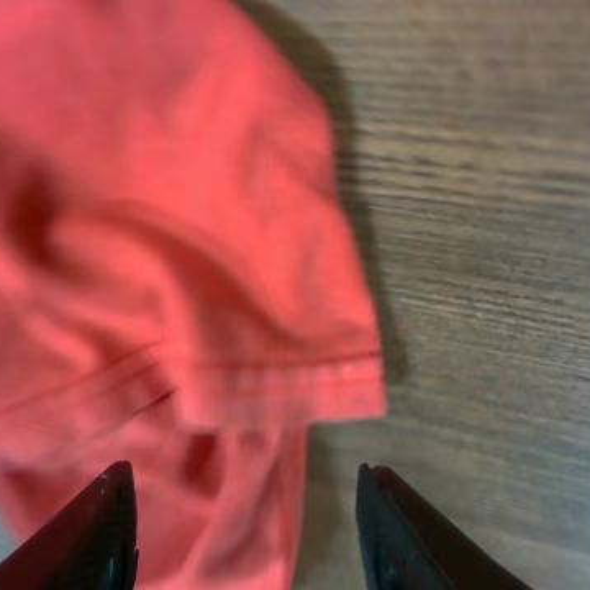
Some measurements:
Euclidean distance to the hem at (281, 385) from fingertips - 3.6 cm
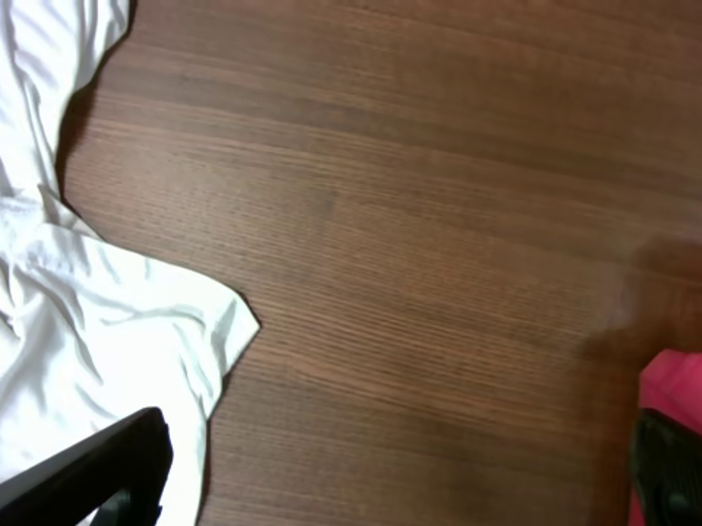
Euclidean distance to the white shirt at (35, 292) from fingertips - 21.2 cm
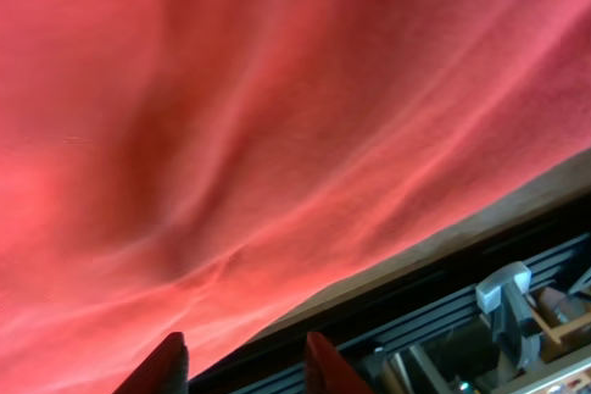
Euclidean distance to the black rail at (444, 314) from fingertips - 16.0 cm
